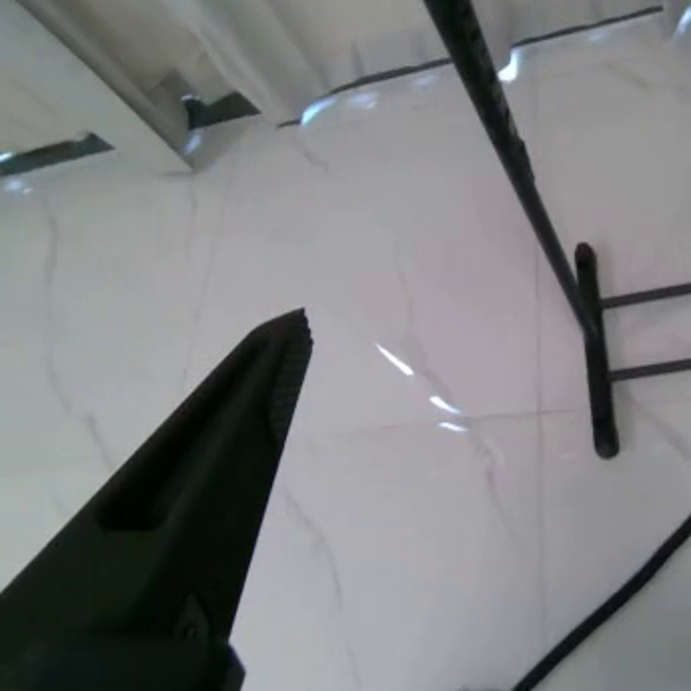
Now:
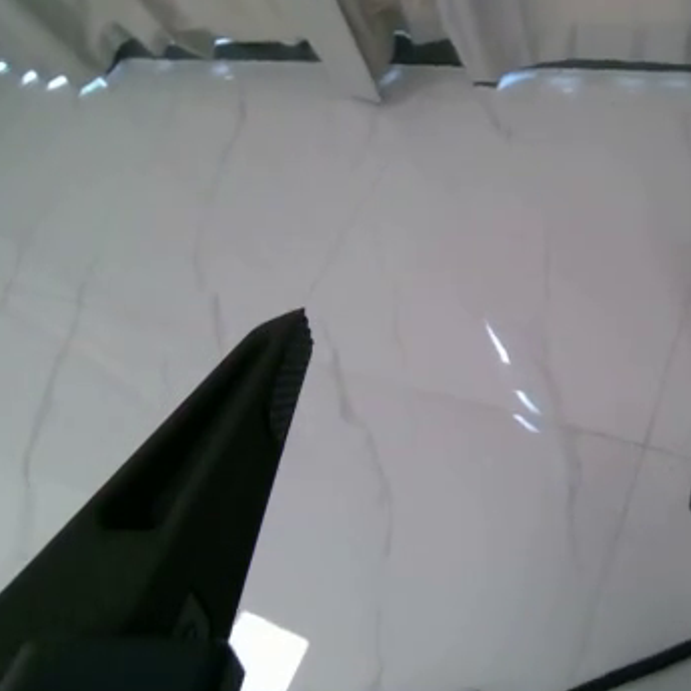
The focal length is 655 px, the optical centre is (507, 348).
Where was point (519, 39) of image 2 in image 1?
[306, 71]
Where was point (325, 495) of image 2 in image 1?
[264, 566]
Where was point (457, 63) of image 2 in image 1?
[253, 110]
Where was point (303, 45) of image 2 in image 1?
[91, 137]
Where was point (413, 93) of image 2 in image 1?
[221, 152]
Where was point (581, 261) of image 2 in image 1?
[432, 263]
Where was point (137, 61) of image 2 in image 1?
out of view
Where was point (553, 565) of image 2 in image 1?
[495, 549]
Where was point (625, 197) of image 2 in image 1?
[453, 191]
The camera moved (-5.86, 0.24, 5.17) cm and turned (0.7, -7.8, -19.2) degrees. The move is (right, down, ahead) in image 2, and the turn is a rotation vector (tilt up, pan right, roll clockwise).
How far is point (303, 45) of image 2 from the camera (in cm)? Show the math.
Same point in image 1: (91, 137)
Lens distortion: too large to triangulate
Depth by eye ≈ 186.8 cm
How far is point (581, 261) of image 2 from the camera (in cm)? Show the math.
Same point in image 1: (432, 263)
Lens distortion: small
With the camera's turn undone = (432, 263) rotated by (-0.7, 7.8, 19.2) degrees = (550, 266)
Parallax in x = 550 - 581 = -31 px
Pixels from centre = 550 - 507 = 43 px
Depth = (focal length · move right - pixels from centre · move ahead) / parallax = (655 · (-5.86) - 43 · 5.17) / (-31) = (-3838.3 - 222.31) / (-31) = -4060.61 / (-31) = 131.0 cm
